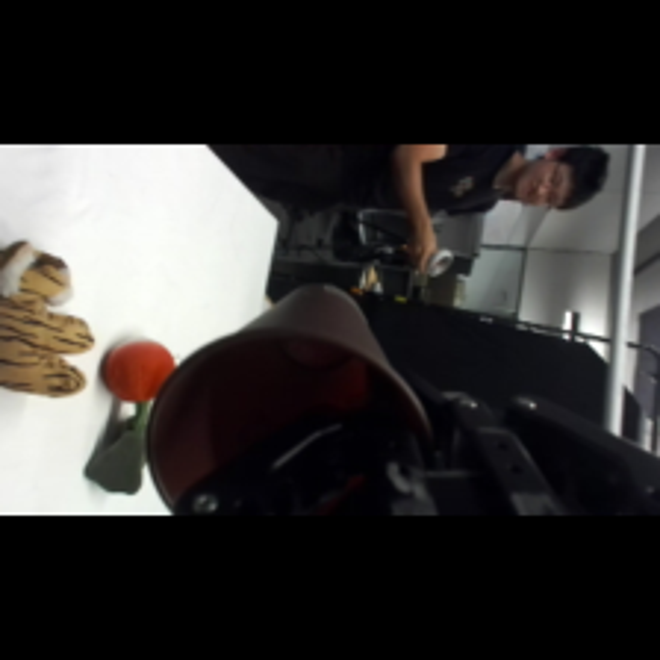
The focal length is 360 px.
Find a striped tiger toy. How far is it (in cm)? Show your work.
Location: (33, 340)
Endpoints: (47, 254), (47, 393)
Size in pixels = 393 - 254 = 139 px
Actual size: about 12.2 cm
Distance = focal length * actual size / size in pixels = 360 * 12.2 / 139 = 31.6 cm
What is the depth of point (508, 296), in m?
3.883
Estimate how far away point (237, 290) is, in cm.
68.6
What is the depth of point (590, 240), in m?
3.629
